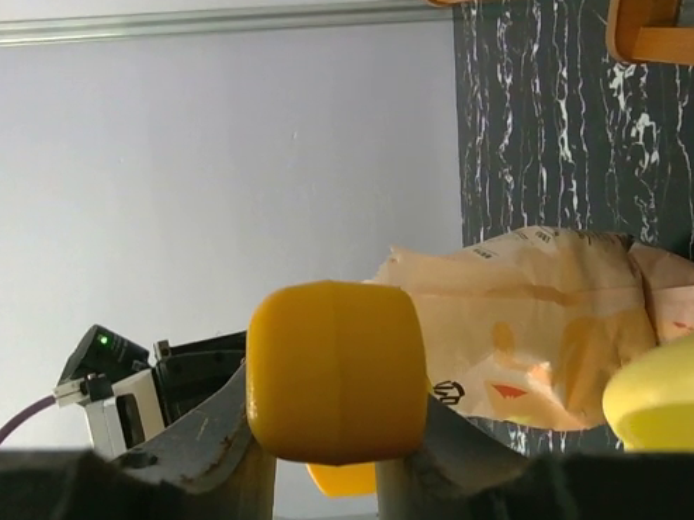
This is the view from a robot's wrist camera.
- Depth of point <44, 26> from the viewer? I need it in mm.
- Looks like 909 mm.
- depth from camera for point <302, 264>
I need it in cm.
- That's 98.5 cm.
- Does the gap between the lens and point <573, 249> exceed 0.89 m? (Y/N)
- N
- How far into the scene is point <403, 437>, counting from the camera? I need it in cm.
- It's roughly 8.0 cm from the lens.
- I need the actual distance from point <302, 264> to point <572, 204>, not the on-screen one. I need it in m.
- Somewhere around 0.541 m.
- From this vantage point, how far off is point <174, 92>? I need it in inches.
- Close to 37.5 in.
